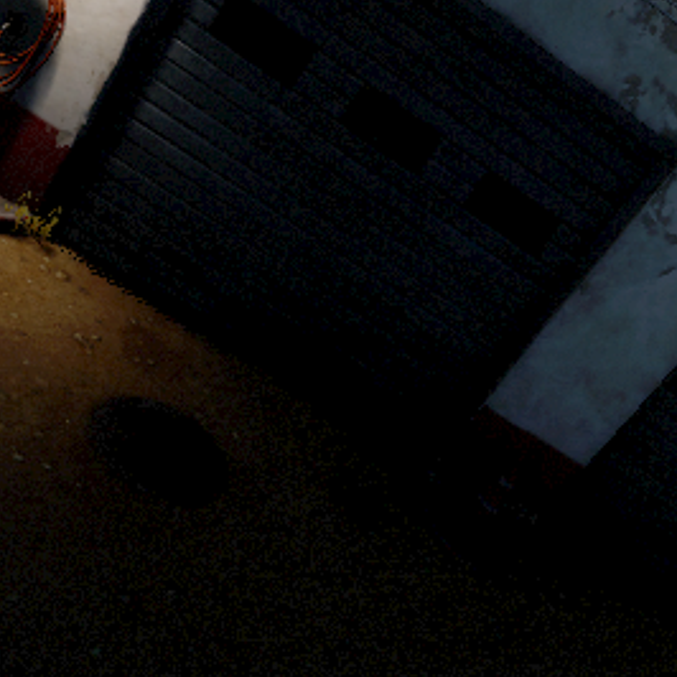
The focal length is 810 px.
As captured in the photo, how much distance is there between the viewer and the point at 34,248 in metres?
6.18

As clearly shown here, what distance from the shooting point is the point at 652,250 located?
574 centimetres

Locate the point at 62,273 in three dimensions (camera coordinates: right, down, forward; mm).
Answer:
(-1986, -487, 6155)

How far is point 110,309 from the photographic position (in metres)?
6.16

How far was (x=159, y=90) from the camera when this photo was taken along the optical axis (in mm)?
5910

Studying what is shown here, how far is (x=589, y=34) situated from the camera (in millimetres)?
5233

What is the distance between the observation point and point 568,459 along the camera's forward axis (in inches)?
255

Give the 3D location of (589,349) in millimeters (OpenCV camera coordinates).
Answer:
(1943, 80, 6094)

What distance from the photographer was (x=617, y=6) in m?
5.14

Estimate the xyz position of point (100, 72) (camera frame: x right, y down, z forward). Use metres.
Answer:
(-1.61, -1.85, 5.74)

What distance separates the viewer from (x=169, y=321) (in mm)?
6506

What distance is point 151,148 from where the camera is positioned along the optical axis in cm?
608
